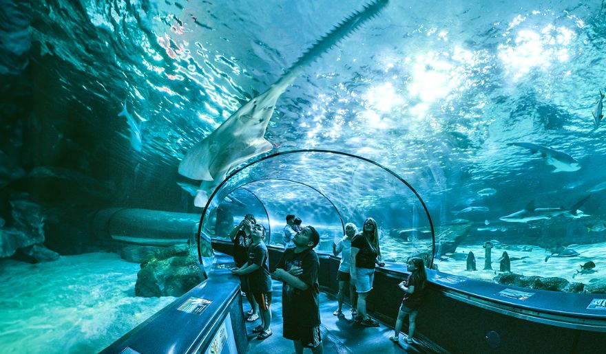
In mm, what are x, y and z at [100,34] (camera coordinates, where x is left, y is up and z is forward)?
(3300, 2319, 3535)

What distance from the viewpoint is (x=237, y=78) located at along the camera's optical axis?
4.10 m

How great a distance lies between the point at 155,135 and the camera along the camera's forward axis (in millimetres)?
5941

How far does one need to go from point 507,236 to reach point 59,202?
43.4 meters

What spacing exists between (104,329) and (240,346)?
13.9 feet

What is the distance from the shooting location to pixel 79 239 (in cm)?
1070

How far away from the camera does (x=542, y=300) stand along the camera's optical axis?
2.98 metres

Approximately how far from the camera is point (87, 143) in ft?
24.2

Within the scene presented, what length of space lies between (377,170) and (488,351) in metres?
11.2

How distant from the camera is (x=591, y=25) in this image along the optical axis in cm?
465

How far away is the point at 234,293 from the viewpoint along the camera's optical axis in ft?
11.2

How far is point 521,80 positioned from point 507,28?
10.8ft

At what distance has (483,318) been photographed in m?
3.24

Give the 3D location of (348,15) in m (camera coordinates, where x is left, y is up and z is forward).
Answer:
(-0.67, 2.40, 3.23)

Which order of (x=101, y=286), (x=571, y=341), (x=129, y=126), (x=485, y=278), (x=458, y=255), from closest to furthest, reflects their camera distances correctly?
(x=571, y=341)
(x=129, y=126)
(x=101, y=286)
(x=485, y=278)
(x=458, y=255)

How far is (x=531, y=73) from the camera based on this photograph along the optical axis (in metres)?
5.89

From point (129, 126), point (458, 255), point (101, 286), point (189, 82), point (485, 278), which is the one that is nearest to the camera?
point (189, 82)

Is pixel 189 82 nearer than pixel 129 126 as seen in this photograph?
Yes

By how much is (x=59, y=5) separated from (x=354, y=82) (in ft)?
16.1

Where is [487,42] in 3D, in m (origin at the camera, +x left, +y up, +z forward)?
(-3.47, 2.54, 4.09)

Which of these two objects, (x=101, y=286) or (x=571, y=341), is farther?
(x=101, y=286)

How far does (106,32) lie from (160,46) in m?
0.86
